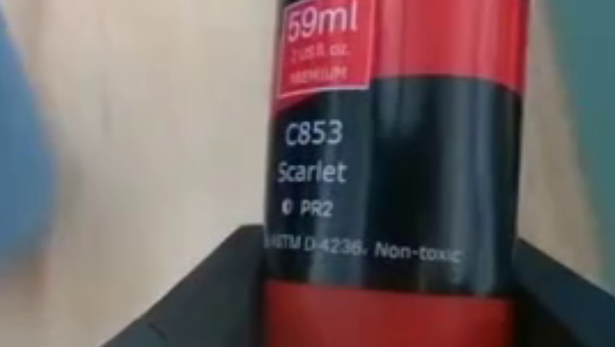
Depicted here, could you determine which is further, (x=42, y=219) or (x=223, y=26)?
(x=223, y=26)

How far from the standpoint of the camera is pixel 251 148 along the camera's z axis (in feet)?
0.79

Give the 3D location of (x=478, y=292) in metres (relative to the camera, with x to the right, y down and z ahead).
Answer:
(0.019, 0.014, 0.085)

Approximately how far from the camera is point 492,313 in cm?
8.6

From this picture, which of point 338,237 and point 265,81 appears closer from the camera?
point 338,237

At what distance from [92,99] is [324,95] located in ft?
0.58

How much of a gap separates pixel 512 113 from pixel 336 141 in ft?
0.07

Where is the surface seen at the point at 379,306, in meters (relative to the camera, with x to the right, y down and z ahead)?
(0.008, 0.015, 0.082)

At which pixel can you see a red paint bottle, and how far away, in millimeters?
(391, 79), 85 millimeters

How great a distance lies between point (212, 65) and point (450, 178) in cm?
17.9

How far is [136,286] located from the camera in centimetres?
22.2

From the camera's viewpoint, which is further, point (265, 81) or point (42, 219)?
point (265, 81)

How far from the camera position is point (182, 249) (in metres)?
0.23

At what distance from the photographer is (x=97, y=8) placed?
262 millimetres

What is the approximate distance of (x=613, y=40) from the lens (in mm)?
187

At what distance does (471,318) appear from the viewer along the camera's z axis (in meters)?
0.08

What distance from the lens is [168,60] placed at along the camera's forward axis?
254 millimetres
